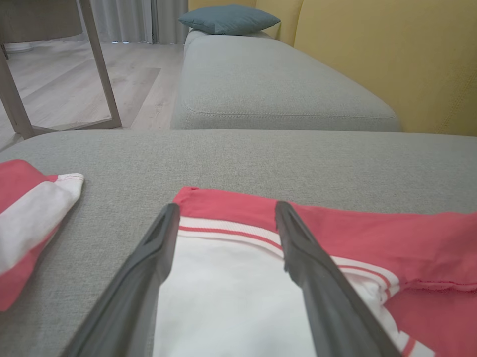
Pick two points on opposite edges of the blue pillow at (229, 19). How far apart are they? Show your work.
True size ~ 65.4 cm
Edges: (178, 19), (279, 19)
Size in the image = 279 - 178 = 101 px
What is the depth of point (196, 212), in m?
0.192
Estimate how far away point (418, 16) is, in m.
0.573
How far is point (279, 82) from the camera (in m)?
0.616
